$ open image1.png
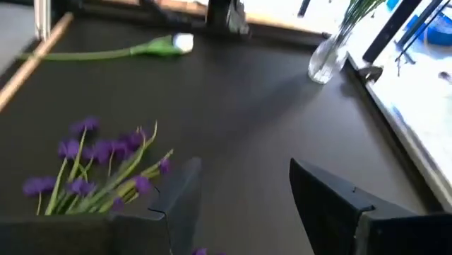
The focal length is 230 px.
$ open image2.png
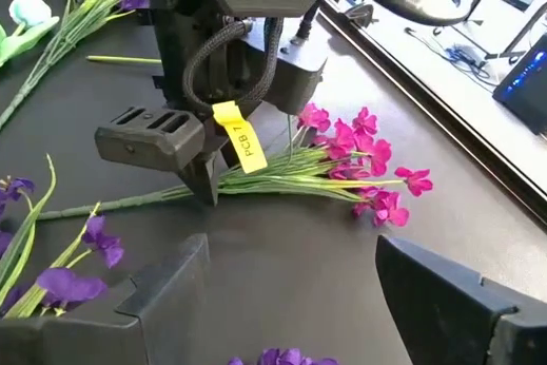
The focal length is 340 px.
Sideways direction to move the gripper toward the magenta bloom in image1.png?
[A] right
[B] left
[B]
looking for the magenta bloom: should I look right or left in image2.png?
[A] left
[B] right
[B]
